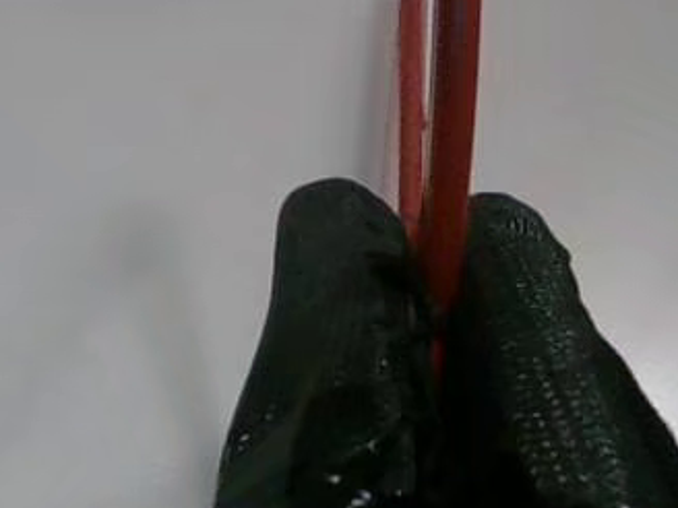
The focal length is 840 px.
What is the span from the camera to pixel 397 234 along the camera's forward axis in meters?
0.081

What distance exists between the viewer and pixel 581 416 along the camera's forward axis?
6.3 cm

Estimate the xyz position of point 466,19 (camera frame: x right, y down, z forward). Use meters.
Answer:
(0.011, -0.021, 0.073)

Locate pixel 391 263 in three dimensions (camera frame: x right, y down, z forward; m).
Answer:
(0.005, 0.001, 0.074)

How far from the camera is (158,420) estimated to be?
0.208m

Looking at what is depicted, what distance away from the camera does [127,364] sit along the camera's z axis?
219 millimetres

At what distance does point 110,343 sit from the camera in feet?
0.733

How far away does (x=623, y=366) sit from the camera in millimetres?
70

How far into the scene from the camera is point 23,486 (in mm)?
191

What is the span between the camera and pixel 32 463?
0.642 feet

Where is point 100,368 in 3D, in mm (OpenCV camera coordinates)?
(-60, 28, 217)

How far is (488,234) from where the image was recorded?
0.260 feet
